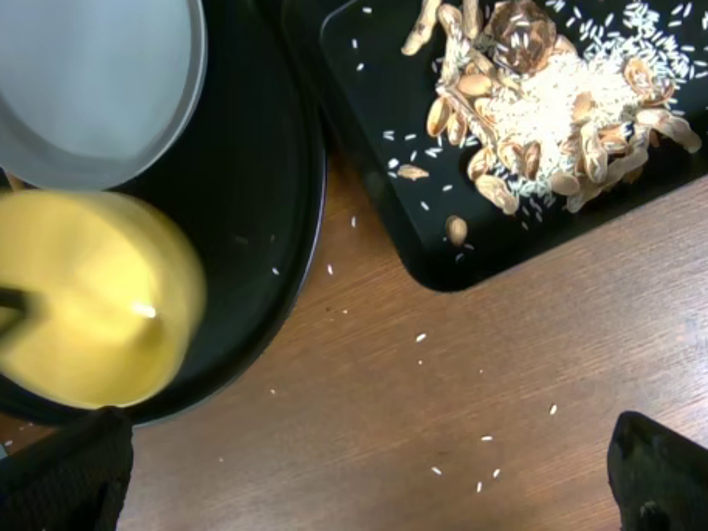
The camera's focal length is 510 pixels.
how far forward must the claw go to be level with the small yellow bowl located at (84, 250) -> 15.4 centimeters
how far forward must the claw go to be level with the black tray located at (377, 99) -> 23.9 centimeters
lateral/vertical alignment correction for the black tray located at (377, 99) -> 0.4 centimeters to the right and 2.9 centimeters up
Exercise: find the lateral displacement from the fingertips to the small yellow bowl. -> 14.2 centimeters to the left
